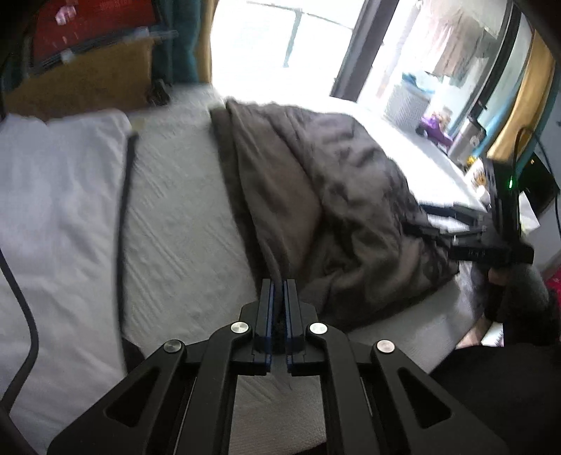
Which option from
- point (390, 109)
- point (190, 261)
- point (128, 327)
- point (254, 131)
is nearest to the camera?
point (128, 327)

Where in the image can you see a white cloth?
(53, 196)

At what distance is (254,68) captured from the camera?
4.777 ft

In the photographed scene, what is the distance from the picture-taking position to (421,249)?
18.4 cm

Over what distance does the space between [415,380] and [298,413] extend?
0.102m

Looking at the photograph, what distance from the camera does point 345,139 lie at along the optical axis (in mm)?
286

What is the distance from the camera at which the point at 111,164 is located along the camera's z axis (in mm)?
155

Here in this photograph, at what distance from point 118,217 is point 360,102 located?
711 millimetres

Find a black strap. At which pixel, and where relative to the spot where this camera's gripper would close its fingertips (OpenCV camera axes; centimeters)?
(123, 217), offset (-13.7, -4.8, 2.5)

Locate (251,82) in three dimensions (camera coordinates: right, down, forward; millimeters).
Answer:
(-68, -376, 443)

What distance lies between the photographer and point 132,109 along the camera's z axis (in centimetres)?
25.3

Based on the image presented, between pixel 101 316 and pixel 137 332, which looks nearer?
pixel 101 316

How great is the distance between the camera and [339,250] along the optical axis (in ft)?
0.555

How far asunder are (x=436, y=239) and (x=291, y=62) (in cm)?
207.3

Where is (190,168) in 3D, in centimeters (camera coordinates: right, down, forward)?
(-9.4, -6.8, 21.1)

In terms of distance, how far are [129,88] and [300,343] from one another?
15.36 inches

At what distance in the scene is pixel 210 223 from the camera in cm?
17.9

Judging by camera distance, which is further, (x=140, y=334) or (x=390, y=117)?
(x=390, y=117)

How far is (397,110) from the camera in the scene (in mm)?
469
